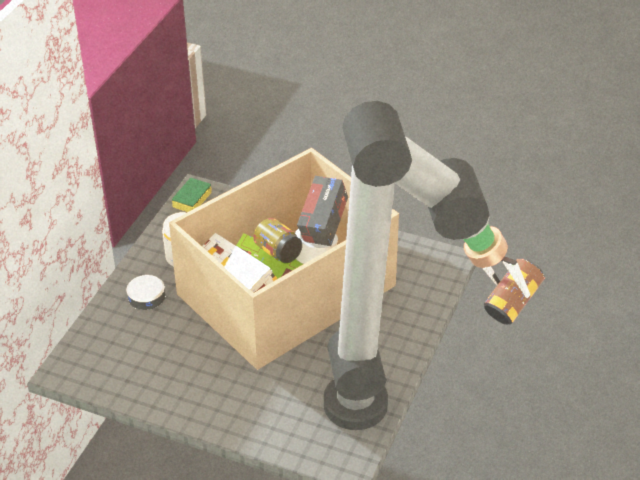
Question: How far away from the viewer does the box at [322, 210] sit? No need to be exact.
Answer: 9 ft

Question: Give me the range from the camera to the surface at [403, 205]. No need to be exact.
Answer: 15 ft

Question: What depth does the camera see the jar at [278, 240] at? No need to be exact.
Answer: 9 ft

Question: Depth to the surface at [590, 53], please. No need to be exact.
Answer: 17 ft

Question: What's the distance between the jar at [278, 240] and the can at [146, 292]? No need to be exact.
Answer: 1 ft

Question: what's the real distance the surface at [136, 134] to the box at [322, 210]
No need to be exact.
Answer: 6 ft

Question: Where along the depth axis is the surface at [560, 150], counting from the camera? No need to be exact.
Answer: 16 ft

